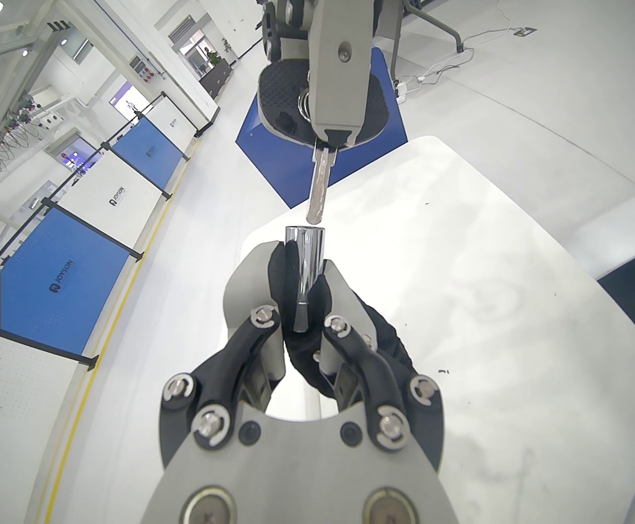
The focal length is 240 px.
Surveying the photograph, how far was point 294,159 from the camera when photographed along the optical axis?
0.67 metres

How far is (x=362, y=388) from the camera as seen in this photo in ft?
0.23

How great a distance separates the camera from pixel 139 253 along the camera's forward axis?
3300mm

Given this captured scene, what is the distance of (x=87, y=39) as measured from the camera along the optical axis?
3804mm

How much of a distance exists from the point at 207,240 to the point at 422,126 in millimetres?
2080

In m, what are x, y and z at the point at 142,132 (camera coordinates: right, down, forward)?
(-2.926, -2.434, 4.126)

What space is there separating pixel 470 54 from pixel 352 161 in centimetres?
208.2

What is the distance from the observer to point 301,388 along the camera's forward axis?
1.140ft

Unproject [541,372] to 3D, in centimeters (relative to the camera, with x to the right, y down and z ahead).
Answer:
(26.3, 11.7, 24.3)

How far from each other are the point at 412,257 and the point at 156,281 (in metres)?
2.78

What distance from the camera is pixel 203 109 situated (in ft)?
17.04

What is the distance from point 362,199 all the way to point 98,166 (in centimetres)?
430.4

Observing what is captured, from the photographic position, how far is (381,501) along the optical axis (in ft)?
0.15

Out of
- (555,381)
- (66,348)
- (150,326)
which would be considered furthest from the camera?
(66,348)

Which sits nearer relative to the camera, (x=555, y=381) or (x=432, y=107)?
(x=555, y=381)

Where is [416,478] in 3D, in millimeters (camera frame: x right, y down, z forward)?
(25, 48, 50)

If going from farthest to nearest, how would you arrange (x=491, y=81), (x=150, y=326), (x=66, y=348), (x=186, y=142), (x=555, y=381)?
(x=186, y=142)
(x=66, y=348)
(x=150, y=326)
(x=491, y=81)
(x=555, y=381)

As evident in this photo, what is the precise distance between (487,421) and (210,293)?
184.6 centimetres

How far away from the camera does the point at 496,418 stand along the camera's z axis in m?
0.24

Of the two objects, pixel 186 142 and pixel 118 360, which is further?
pixel 186 142

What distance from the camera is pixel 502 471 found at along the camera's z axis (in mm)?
217

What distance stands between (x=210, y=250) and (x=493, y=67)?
8.606 ft

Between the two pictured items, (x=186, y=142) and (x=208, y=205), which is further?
(x=186, y=142)
